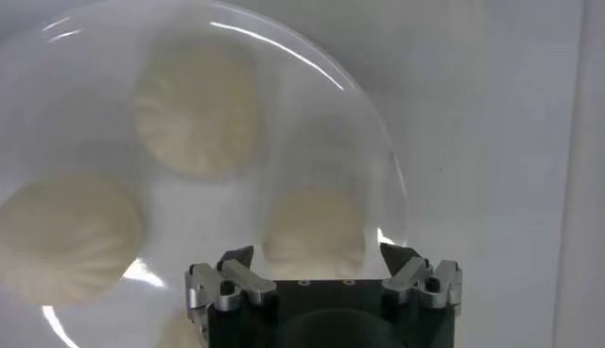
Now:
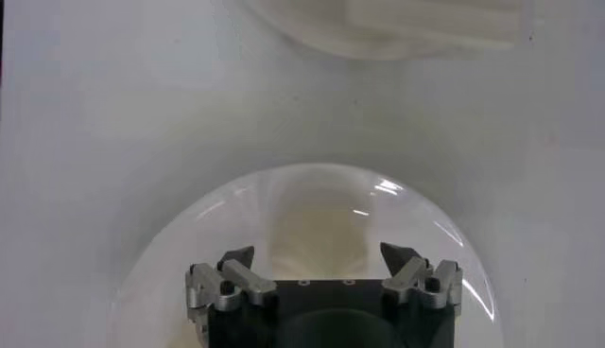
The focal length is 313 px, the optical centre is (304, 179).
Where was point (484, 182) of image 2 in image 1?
[400, 57]
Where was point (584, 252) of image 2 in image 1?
[501, 141]
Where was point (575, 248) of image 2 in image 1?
[492, 137]
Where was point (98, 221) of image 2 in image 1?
out of view
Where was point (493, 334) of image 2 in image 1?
[401, 216]
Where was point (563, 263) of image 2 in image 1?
[480, 152]
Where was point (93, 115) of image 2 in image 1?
out of view
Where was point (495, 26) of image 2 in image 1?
out of view
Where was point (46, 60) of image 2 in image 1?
out of view
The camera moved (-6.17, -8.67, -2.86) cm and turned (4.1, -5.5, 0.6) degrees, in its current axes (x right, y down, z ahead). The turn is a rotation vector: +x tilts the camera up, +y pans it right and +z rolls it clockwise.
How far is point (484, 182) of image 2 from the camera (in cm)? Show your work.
Same point in image 1: (400, 57)
Lens distortion: small
With the camera's turn undone = (400, 57) rotated by (-4.1, 5.5, -0.6) degrees = (430, 77)
Disparity in y = 77 − 182 = -105 px
Pixels from centre = 77 − 179 = -102 px
Depth = (focal length × move down − pixels from centre × move ahead) / disparity = (313 × (-8.67) − (-102) × (-2.86)) / (-105) = (-2713.71 − 291.72) / (-105) = -3005.43 / (-105) = 28.6 cm
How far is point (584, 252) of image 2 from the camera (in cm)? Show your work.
Same point in image 1: (501, 141)
Lens distortion: small
With the camera's turn undone = (501, 141) rotated by (-4.1, 5.5, -0.6) degrees = (544, 159)
Disparity in y = 159 − 252 = -93 px
Pixels from centre = 159 − 179 = -20 px
Depth = (focal length × move down − pixels from centre × move ahead) / disparity = (313 × (-8.67) − (-20) × (-2.86)) / (-93) = (-2713.71 − 57.2) / (-93) = -2770.91 / (-93) = 29.8 cm
